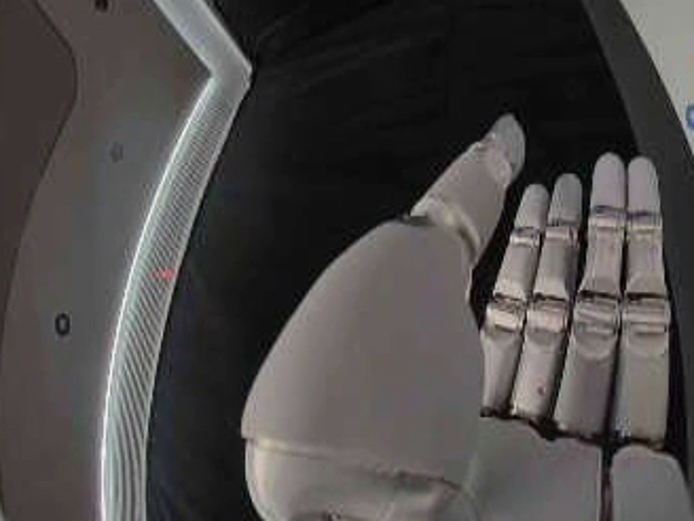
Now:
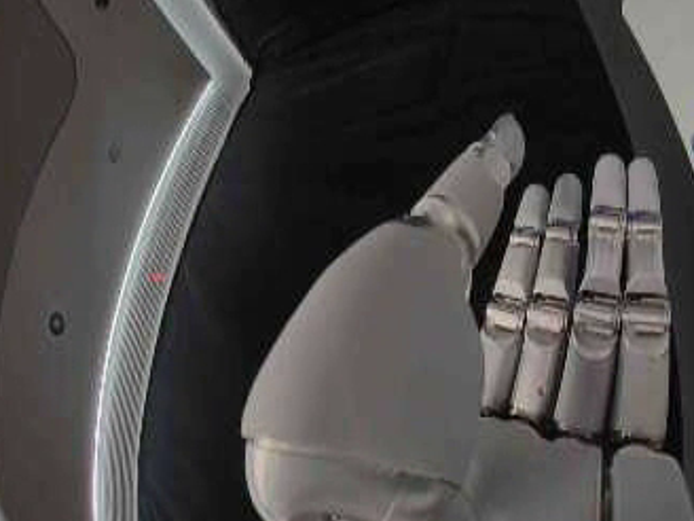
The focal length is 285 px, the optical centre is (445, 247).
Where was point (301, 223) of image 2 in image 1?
[304, 217]
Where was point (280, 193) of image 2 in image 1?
[282, 188]
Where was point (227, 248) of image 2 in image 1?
[230, 245]
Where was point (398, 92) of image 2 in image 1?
[399, 84]
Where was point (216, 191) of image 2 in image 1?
[218, 189]
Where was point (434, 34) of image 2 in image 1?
[433, 26]
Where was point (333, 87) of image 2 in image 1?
[333, 82]
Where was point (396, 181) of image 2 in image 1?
[398, 172]
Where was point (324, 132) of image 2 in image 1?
[325, 126]
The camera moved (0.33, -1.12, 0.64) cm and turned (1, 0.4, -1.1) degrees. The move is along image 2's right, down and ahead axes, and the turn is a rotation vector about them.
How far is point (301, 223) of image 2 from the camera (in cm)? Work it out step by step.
Match in image 1: (304, 217)
Lens distortion: too large to triangulate
Depth ≈ 95.8 cm
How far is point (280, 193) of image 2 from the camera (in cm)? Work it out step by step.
Match in image 1: (282, 188)
Lens distortion: too large to triangulate
Depth ≈ 105.1 cm
